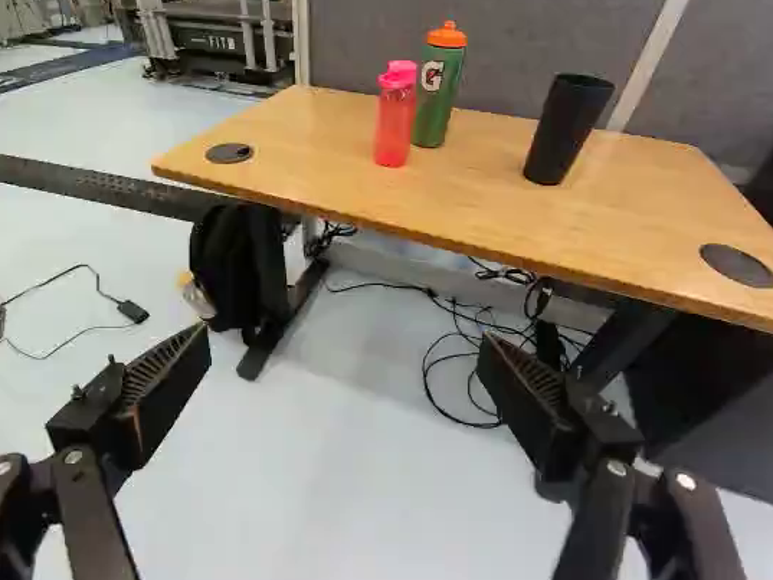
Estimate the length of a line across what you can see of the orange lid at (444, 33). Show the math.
Actual span ≈ 6.2 cm
Edge pixels: (428, 33), (464, 33)
Span in the image = 464 − 428 = 36 px
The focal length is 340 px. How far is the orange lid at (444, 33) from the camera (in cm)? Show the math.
Distance from the camera = focal length × actual span ÷ span in the image = 340 × 6.2 ÷ 36 = 58.6 cm
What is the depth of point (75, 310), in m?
1.254
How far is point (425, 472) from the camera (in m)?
0.885
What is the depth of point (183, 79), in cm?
347.2
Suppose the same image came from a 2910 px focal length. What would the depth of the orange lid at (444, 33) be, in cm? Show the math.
Distance from the camera = focal length × actual span ÷ span in the image = 2910 × 6.2 ÷ 36 = 501.2 cm
